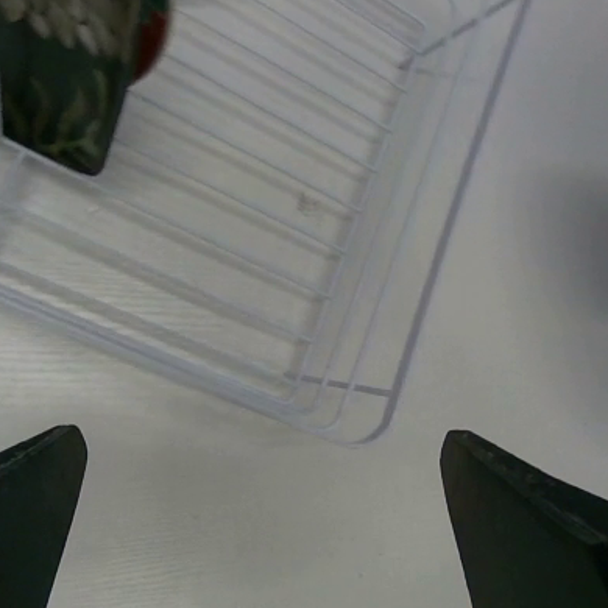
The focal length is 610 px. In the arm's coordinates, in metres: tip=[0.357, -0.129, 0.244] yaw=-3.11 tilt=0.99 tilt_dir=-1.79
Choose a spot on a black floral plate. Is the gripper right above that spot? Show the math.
Black floral plate: at (50, 56)
Where the gripper would land: (142, 421)
Offset right in the picture: about -0.055 m
Offset up in the picture: about 0.165 m
Picture right, in the arm's axes = (cos(yaw), sin(yaw)) = (cos(-3.11), sin(-3.11)) = (-1.000, -0.032)
Picture up, in the arm's axes = (-sin(yaw), cos(yaw)) = (0.032, -1.000)
Move = offset right * picture right + offset up * picture up = -0.055 * (-1.000, -0.032) + 0.165 * (0.032, -1.000) = (0.060, -0.163) m
Goal = tip + move = (0.357, -0.129) + (0.060, -0.163) = (0.417, -0.292) m
Length of the move = sqrt(0.060^2 + (-0.163)^2) = 0.174 m
Lined up (within 0.02 m)? 0.174 >= 0.02, so no
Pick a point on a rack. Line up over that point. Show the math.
Rack: at (307, 220)
Where the gripper would land: (142, 421)
Offset right in the picture: about 0.103 m
Offset up in the picture: about 0.131 m
Picture right, in the arm's axes = (cos(yaw), sin(yaw)) = (cos(-3.11), sin(-3.11)) = (-1.000, -0.032)
Picture up, in the arm's axes = (-sin(yaw), cos(yaw)) = (0.032, -1.000)
Move = offset right * picture right + offset up * picture up = 0.103 * (-1.000, -0.032) + 0.131 * (0.032, -1.000) = (-0.099, -0.134) m
Goal = tip + move = (0.357, -0.129) + (-0.099, -0.134) = (0.258, -0.263) m
Length of the move = sqrt((-0.099)^2 + (-0.134)^2) = 0.167 m
Lined up to begin with (within 0.02 m)? 0.167 >= 0.02, so no
